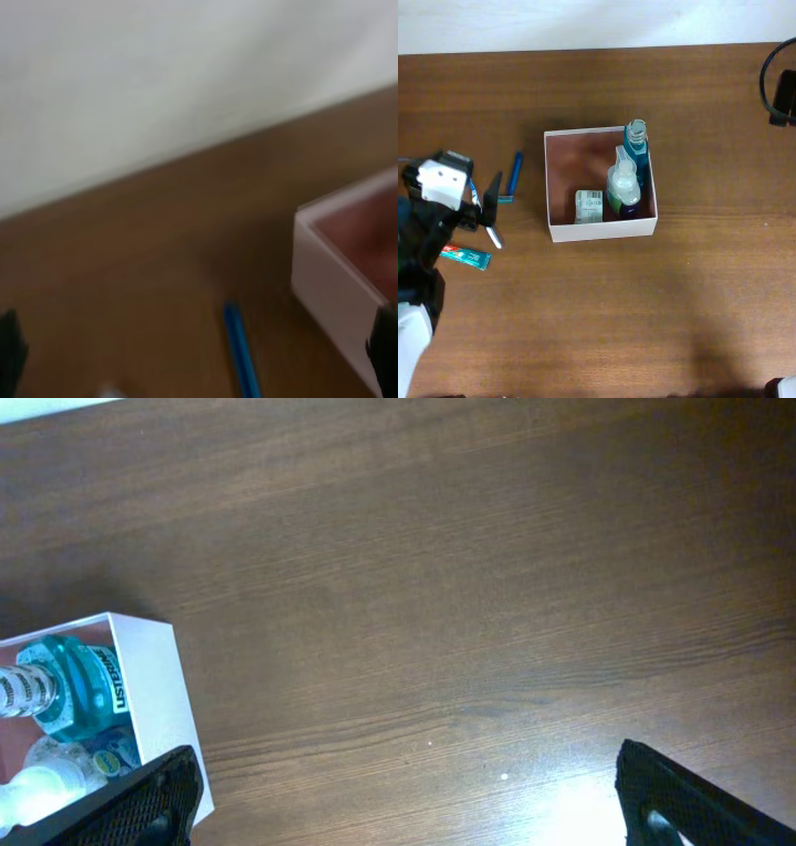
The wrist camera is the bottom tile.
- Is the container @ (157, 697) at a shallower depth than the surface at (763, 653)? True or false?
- True.
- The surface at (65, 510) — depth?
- 42.5 cm.
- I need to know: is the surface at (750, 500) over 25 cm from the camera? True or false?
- True.
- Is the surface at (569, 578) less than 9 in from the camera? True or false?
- False.
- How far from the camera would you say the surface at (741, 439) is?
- 43.8 cm.
